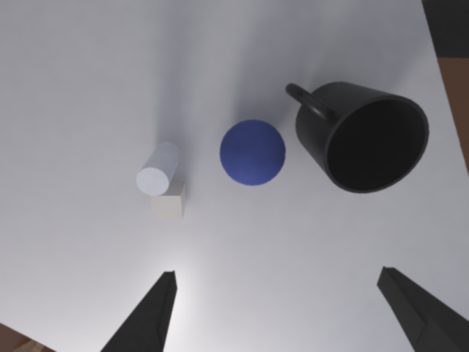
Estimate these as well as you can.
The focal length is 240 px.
The end effector reaches the ball with its fingertips after moving 0.4 centimetres left, 2.2 centimetres up and 11.5 centimetres forward.
The gripper's remaining advance to be level with the cylinder is 11.0 centimetres.
Measured sideways from the fingers, the position of the mug is 12.4 centimetres right.
The fingertips would come level with the mug after a forward move of 17.4 centimetres.
The spot at (113, 322) lies roughly 42.3 centimetres from the fingertips.
The lateral and vertical move bringing the gripper in line with the cylinder is 8.6 centimetres left and 0.9 centimetres up.
